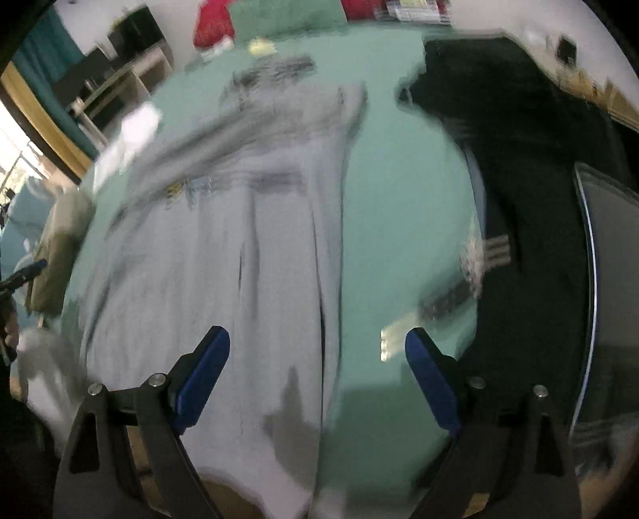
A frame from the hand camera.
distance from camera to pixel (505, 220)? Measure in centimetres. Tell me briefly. Relative to the camera, pixel (505, 220) sits at a depth of 18.8 cm.
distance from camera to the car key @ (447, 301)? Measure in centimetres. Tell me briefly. Relative to the camera, the car key @ (447, 301) sits at a depth of 19.7 cm.
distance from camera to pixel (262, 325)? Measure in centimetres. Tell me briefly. Relative to the camera, pixel (262, 325) sits at a depth of 20.8 cm.
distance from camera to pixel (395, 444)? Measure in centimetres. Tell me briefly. Relative to the camera, pixel (395, 444) sits at a depth of 16.3 cm.
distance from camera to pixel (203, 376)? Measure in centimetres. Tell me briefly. Relative to the camera, pixel (203, 376) sits at a depth of 8.1 cm.
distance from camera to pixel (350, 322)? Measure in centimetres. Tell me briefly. Relative to the camera, pixel (350, 322) sits at a depth of 21.1 cm.
